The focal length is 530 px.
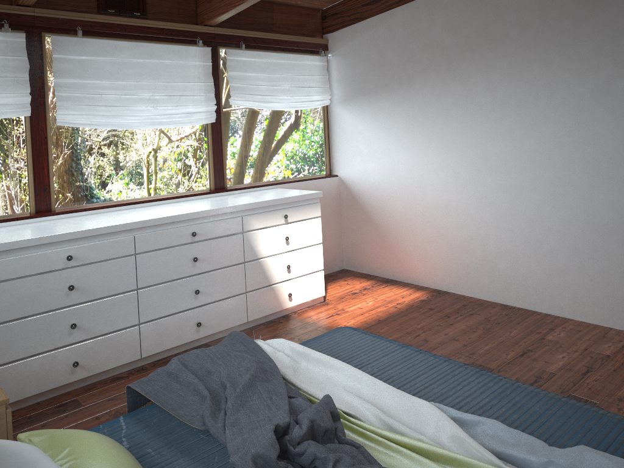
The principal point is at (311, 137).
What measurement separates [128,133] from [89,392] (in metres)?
1.75

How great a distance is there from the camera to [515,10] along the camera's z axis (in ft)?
12.5

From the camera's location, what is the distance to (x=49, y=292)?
2.85 m

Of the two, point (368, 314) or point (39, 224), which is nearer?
point (39, 224)

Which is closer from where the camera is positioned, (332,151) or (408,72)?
(408,72)

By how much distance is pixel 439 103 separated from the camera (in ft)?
14.1

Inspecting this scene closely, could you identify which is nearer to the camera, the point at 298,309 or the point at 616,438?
the point at 616,438

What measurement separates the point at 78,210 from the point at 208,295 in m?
1.04

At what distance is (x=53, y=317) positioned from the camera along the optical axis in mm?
2862

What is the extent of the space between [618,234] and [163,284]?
9.45ft

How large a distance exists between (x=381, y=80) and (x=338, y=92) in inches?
21.8

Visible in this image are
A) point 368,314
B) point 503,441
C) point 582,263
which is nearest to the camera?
point 503,441

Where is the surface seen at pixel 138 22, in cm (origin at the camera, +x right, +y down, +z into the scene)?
(-127, -84, 391)

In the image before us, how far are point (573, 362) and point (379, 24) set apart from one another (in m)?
2.99

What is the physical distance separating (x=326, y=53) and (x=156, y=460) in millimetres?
4024

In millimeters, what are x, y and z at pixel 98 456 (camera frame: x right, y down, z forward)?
(-589, 878, 1465)

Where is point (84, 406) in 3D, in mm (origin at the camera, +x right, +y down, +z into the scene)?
(-1183, 1397, 2765)

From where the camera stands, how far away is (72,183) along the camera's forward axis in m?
3.63

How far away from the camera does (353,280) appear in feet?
15.7

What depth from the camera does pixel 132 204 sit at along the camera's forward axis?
12.5 ft

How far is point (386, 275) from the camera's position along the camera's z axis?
4.81 metres

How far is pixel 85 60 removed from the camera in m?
3.63

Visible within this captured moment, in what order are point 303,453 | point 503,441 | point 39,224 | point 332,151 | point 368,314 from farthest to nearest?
point 332,151
point 368,314
point 39,224
point 503,441
point 303,453
